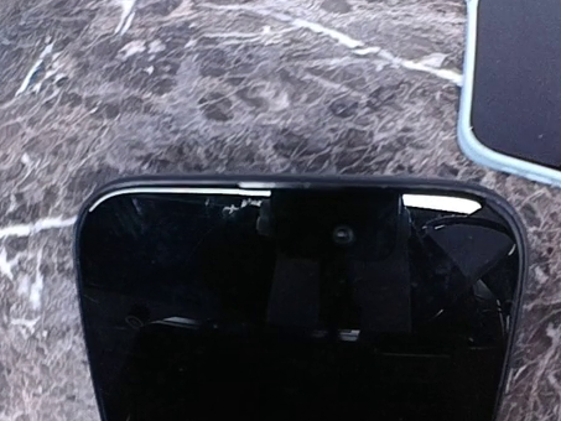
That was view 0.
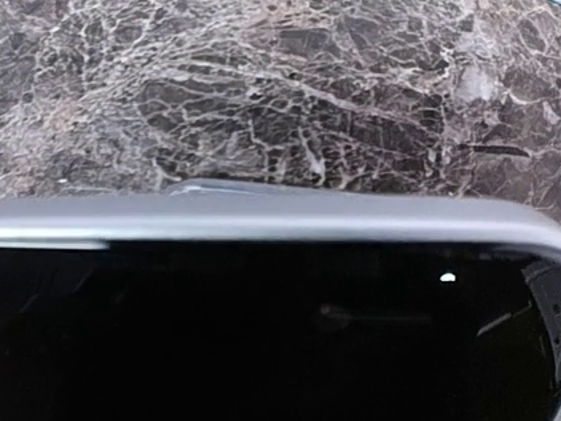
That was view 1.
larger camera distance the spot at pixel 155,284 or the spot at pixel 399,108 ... spot at pixel 399,108
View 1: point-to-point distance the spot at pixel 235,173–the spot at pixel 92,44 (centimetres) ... 5.5
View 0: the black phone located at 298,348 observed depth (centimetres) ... 6.4
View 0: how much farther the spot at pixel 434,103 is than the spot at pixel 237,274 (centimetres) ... 11.2
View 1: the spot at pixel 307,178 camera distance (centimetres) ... 11.0
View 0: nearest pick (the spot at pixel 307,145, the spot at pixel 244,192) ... spot at pixel 244,192
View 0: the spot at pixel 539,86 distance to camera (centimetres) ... 15.9
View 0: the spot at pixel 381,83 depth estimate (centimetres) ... 18.2
